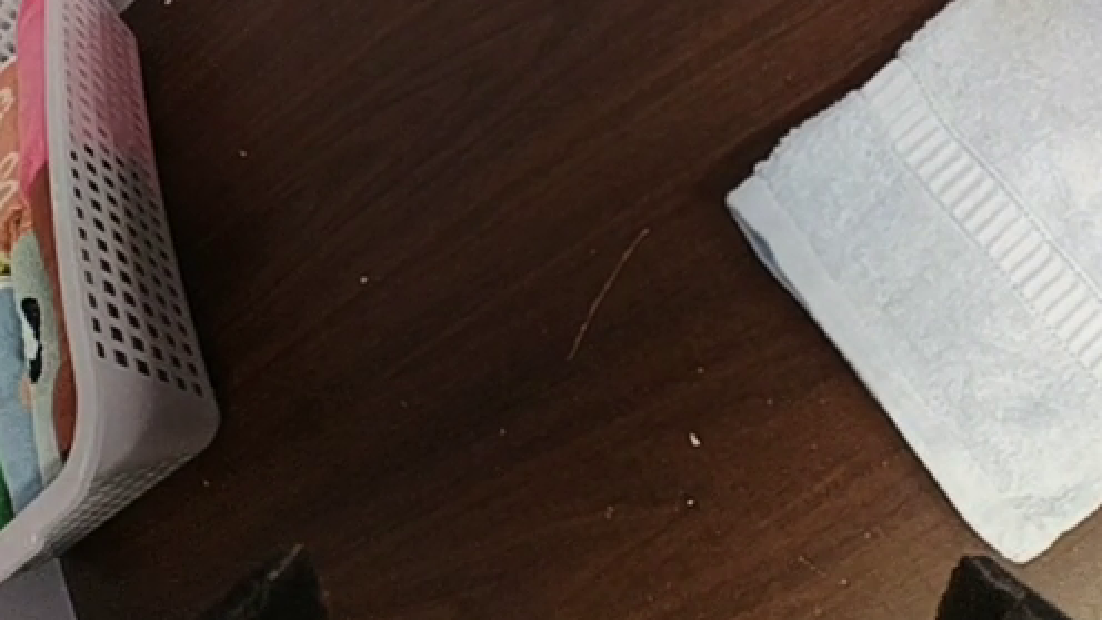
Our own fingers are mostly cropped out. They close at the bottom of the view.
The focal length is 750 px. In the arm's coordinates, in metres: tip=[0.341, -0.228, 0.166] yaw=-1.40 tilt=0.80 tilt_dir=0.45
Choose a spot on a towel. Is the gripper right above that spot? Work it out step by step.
Towel: pixel (1045, 227)
Going straight down, the gripper lands at: (758, 528)
Offset right in the image ≈ 0.103 m
Offset up in the image ≈ 0.092 m
Image right, in the arm's axes = (cos(yaw), sin(yaw)) = (cos(-1.40), sin(-1.40)) = (0.170, -0.985)
Image up, in the arm's axes = (-sin(yaw), cos(yaw)) = (0.985, 0.170)
Move = offset right × image right + offset up × image up = 0.103 × (0.170, -0.985) + 0.092 × (0.985, 0.170) = (0.108, -0.086) m
New position = tip + move = (0.341, -0.228) + (0.108, -0.086) = (0.449, -0.314) m
Distance to move = √(0.108² + (-0.086)²) = 0.138 m
Lined up (within 0.02 m)? 0.138 ≥ 0.02, so no
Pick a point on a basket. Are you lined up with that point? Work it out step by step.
Basket: pixel (147, 412)
Going straight down, the gripper lands at: (758, 528)
Offset right in the image ≈ -0.220 m
Offset up in the image ≈ 0.029 m
Image right, in the arm's axes = (cos(yaw), sin(yaw)) = (cos(-1.40), sin(-1.40)) = (0.170, -0.985)
Image up, in the arm's axes = (-sin(yaw), cos(yaw)) = (0.985, 0.170)
Move = offset right × image right + offset up × image up = -0.220 × (0.170, -0.985) + 0.029 × (0.985, 0.170) = (-0.009, 0.222) m
New position = tip + move = (0.341, -0.228) + (-0.009, 0.222) = (0.332, -0.006) m
Distance to move = √((-0.009)² + 0.222²) = 0.222 m
Lined up (within 0.02 m)? 0.222 ≥ 0.02, so no
